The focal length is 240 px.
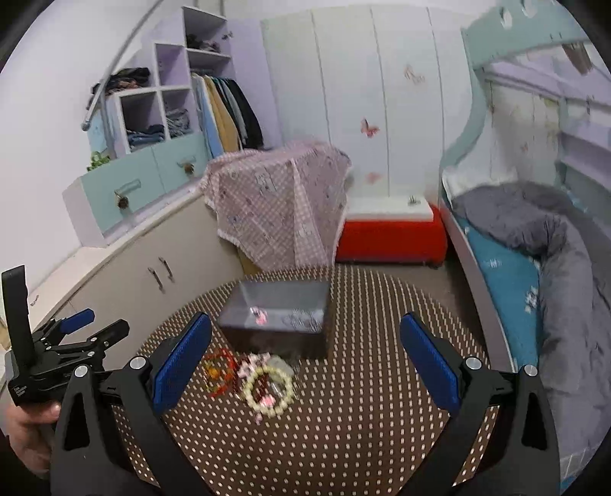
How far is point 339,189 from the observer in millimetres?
1363

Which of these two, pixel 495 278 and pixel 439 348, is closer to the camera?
pixel 439 348

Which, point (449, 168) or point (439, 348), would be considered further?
point (449, 168)

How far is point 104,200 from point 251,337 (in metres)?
0.798

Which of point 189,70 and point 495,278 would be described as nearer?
point 495,278

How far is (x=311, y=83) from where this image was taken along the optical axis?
4.201ft

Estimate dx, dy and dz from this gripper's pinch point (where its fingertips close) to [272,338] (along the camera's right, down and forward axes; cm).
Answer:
(-4.0, 7.3, 14.7)

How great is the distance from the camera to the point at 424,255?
4.446 ft

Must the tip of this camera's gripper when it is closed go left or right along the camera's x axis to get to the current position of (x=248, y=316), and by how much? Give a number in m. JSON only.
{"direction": "left", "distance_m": 0.072}

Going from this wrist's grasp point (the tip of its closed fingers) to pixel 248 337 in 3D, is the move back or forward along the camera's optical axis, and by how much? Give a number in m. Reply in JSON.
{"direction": "forward", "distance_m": 0.156}

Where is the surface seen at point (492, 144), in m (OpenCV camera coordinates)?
(1.275, -0.714, 1.097)

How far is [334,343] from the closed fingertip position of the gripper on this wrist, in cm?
20.8

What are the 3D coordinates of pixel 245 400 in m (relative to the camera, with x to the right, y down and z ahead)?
(-0.074, 0.191, 0.247)

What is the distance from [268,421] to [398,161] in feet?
5.199

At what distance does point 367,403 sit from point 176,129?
1297 mm

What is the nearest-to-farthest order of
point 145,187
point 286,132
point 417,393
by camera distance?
1. point 417,393
2. point 145,187
3. point 286,132

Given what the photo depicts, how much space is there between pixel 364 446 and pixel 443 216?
1503mm

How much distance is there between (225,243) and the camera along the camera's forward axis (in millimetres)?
1194

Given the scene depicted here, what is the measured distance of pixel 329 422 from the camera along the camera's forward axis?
21.1cm

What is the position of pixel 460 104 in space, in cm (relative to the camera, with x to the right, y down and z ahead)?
(100.7, -93.3, 105.8)

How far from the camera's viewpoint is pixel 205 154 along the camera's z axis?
111.0cm

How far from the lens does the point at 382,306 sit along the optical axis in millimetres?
350

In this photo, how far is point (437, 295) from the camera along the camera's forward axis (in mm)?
1197

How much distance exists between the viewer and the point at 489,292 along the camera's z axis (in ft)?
2.143

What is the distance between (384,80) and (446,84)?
417mm

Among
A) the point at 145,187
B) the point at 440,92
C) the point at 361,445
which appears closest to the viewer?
the point at 361,445

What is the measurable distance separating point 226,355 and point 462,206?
1.303 m
